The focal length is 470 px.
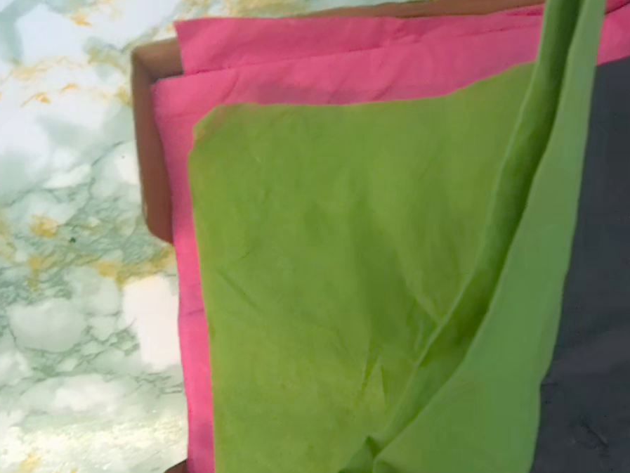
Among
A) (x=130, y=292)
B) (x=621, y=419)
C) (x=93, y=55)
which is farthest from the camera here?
(x=93, y=55)

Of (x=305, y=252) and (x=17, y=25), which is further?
(x=17, y=25)

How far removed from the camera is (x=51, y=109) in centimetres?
26.0

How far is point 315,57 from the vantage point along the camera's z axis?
0.621 ft

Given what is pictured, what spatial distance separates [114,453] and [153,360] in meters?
0.04

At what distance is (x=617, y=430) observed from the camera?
0.14 m

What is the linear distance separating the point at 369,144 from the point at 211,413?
110mm

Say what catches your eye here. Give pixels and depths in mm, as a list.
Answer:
- cardboard tray (147,179): 186 mm
- green napkin (322,253): 164 mm

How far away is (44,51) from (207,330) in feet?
0.59

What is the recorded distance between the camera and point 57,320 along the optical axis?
23.7cm

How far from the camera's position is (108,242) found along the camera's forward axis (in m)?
0.24

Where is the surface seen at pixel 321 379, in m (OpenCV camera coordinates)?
(0.003, 0.045, 0.156)

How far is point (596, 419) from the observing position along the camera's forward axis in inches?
5.61

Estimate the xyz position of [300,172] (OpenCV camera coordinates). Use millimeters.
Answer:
(-3, -20, 169)

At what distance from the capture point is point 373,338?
15.6cm

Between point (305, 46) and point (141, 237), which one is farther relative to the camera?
point (141, 237)

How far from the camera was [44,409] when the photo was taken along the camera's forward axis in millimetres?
229

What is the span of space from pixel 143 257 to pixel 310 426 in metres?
0.12
